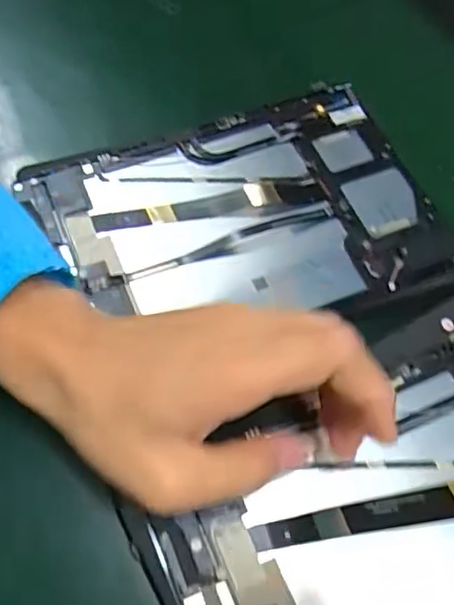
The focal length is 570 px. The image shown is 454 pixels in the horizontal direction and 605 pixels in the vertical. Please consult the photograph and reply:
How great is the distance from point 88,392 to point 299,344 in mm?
94

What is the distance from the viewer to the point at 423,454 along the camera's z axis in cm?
30.4

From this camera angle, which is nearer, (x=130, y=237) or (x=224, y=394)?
(x=224, y=394)

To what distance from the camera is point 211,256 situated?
0.340 metres

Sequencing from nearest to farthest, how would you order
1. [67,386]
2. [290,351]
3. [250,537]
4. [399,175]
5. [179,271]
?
1. [290,351]
2. [67,386]
3. [250,537]
4. [179,271]
5. [399,175]

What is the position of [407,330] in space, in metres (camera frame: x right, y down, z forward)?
(0.100, 0.015, 0.334)

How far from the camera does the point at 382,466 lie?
11.82 inches

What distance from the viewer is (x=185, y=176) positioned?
361 mm

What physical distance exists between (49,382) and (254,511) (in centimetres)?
11.9

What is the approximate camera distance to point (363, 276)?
13.48 inches

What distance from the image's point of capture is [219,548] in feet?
0.899

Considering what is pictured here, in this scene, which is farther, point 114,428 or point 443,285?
point 443,285

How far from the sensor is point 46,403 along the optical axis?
0.252m

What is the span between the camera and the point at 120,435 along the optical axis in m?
0.237

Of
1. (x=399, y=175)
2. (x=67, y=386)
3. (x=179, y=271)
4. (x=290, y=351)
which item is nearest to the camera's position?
(x=290, y=351)

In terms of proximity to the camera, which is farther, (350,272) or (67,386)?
(350,272)

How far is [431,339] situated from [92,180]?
22.1 cm

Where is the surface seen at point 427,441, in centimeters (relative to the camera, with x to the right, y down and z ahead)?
(10.1, 7.0, 30.7)

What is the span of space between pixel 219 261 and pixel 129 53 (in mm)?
787

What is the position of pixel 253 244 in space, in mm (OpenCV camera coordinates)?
(15, -35, 345)

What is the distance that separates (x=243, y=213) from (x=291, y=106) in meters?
0.096

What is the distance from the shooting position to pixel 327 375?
0.725ft
